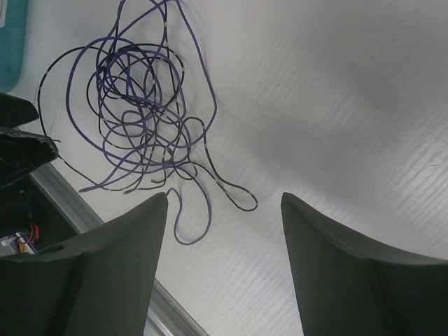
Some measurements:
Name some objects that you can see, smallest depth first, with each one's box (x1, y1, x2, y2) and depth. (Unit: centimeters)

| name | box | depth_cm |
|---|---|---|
| purple cord | [37, 0, 258, 245] | 24.7 |
| teal plastic object | [0, 0, 28, 93] | 28.5 |

